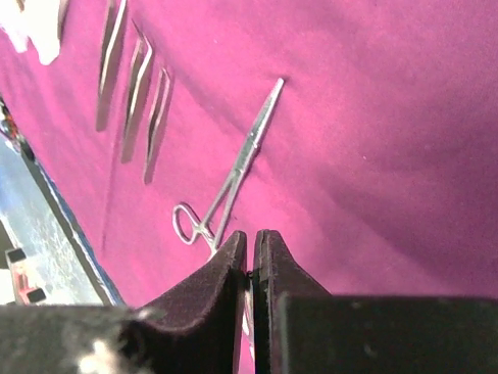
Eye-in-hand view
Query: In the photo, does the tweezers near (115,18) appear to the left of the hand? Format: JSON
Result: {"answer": true}
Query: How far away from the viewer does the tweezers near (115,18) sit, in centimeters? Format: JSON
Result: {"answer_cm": 26.3}
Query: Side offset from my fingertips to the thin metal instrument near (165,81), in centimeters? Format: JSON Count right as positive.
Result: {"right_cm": -5.6}
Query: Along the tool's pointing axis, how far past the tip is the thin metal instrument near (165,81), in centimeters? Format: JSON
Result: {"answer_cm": 12.6}
